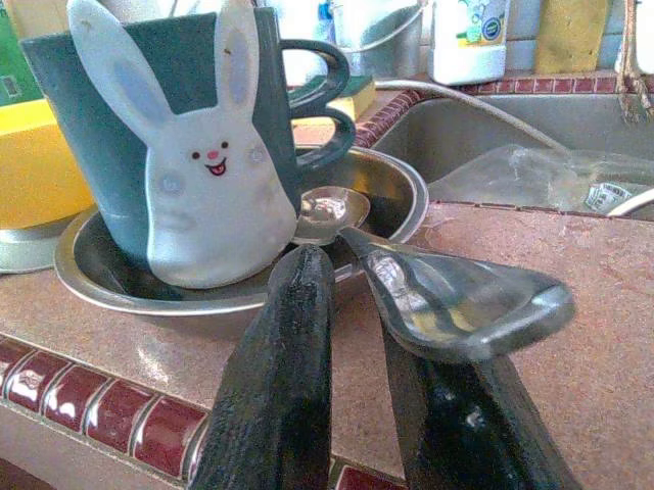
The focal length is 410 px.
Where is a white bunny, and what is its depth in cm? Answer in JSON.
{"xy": [221, 213], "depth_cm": 13.7}
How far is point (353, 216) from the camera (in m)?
0.179
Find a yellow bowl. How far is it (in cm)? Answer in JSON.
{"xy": [44, 189], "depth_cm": 18.0}
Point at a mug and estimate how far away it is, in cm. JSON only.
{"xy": [176, 109], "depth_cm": 11.6}
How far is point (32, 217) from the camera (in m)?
0.184
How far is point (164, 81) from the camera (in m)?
0.112
